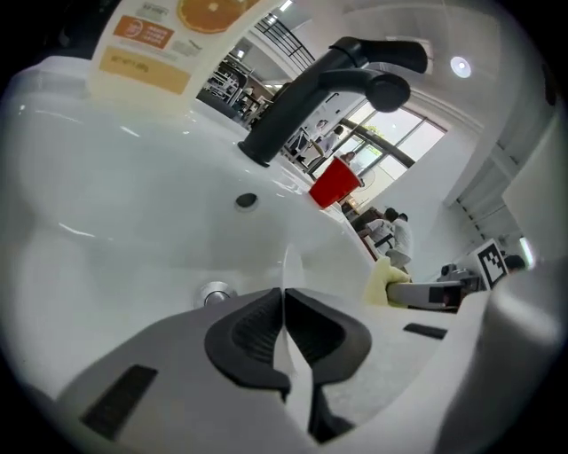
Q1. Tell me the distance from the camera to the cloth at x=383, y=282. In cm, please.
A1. 13.7

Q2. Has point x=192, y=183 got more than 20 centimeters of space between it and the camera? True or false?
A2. false

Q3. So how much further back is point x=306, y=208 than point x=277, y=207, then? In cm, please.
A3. 3.0

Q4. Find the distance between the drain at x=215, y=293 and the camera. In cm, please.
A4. 14.4

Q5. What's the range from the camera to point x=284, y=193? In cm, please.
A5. 15.5

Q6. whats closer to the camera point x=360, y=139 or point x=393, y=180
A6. point x=393, y=180

